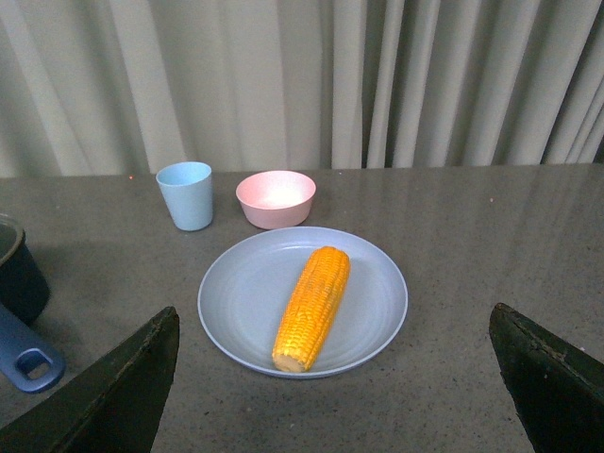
Prompt: Quick one: depth of the surface at column 104, row 254 in cm? Leave out the unit.
Response: 50.6

Prompt: which one is more distant the surface at column 71, row 48 or the surface at column 538, row 142
Response: surface at column 538, row 142

Prompt: Taking 20 centimetres as the threshold, is the surface at column 282, row 389 beyond it from the camera? (yes/no)
Response: Yes

Prompt: Quick one: the surface at column 117, row 335 nearer the lens than the surface at column 188, row 121? (yes/no)
Response: Yes

Prompt: Estimate the camera's range to the surface at column 520, row 203. Report lengths in cm. Leave out the unit.
Response: 60.2

